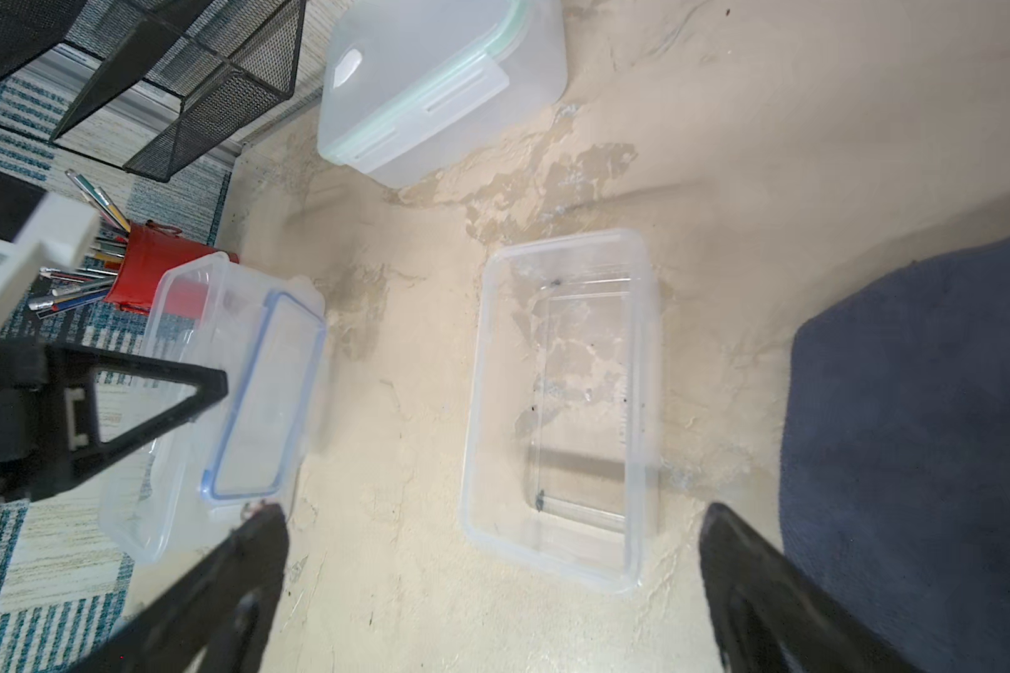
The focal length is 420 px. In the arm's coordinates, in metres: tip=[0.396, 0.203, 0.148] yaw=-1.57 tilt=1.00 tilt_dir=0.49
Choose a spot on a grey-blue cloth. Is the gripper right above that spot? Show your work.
Grey-blue cloth: pixel (940, 468)
Going straight down, the gripper lands at: (668, 503)
Offset right in the image ≈ 0.091 m
Offset up in the image ≈ 0.014 m
Image right, in the arm's axes = (cos(yaw), sin(yaw)) = (cos(-1.57), sin(-1.57)) = (0.001, -1.000)
Image up, in the arm's axes = (-sin(yaw), cos(yaw)) = (1.000, 0.001)
Move = offset right * image right + offset up * image up = 0.091 * (0.001, -1.000) + 0.014 * (1.000, 0.001) = (0.014, -0.091) m
New position = tip + move = (0.396, 0.203) + (0.014, -0.091) = (0.410, 0.112) m
Distance to move = sqrt(0.014^2 + (-0.091)^2) = 0.092 m
Lined up (within 0.02 m)? 0.092 >= 0.02, so no
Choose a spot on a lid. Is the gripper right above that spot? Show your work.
Lid: pixel (418, 43)
Going straight down, the gripper lands at: (668, 503)
Offset right in the image ≈ -0.097 m
Offset up in the image ≈ 0.256 m
Image right, in the arm's axes = (cos(yaw), sin(yaw)) = (cos(-1.57), sin(-1.57)) = (0.001, -1.000)
Image up, in the arm's axes = (-sin(yaw), cos(yaw)) = (1.000, 0.001)
Move = offset right * image right + offset up * image up = -0.097 * (0.001, -1.000) + 0.256 * (1.000, 0.001) = (0.256, 0.097) m
New position = tip + move = (0.396, 0.203) + (0.256, 0.097) = (0.652, 0.300) m
Distance to move = sqrt(0.256^2 + 0.097^2) = 0.274 m
Lined up (within 0.02 m)? 0.274 >= 0.02, so no
